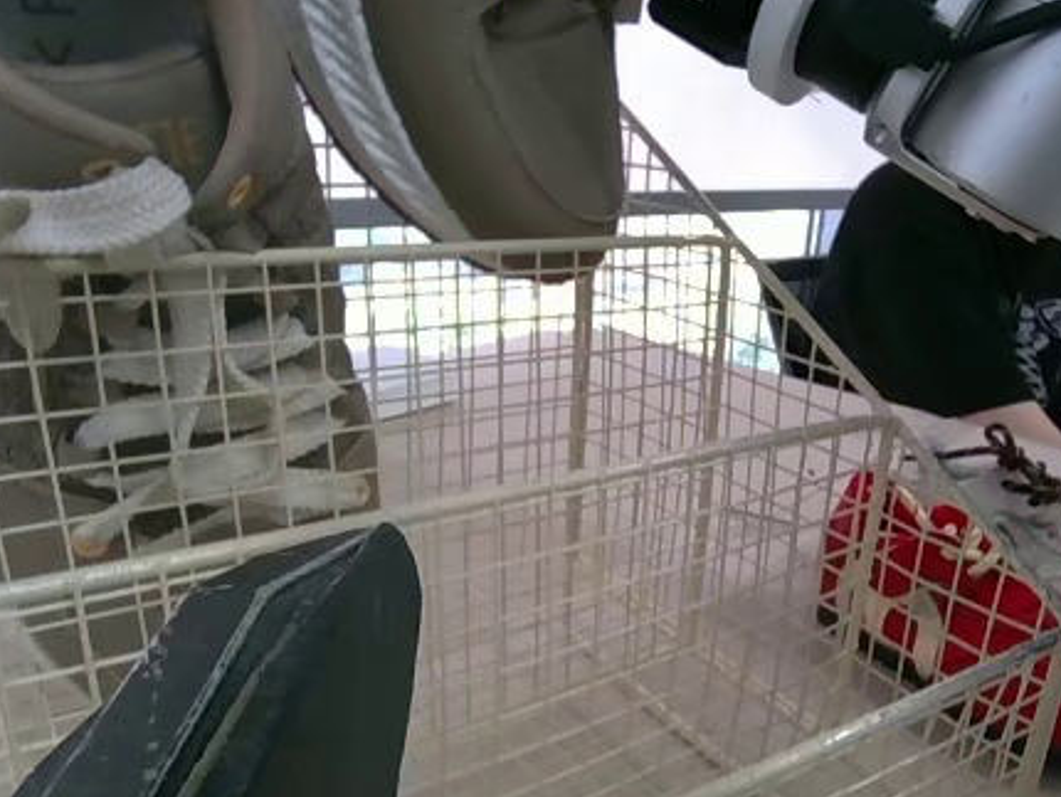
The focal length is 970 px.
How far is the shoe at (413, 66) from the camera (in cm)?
26.3
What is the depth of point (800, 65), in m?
0.247
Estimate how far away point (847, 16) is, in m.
0.233
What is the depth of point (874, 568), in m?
0.374
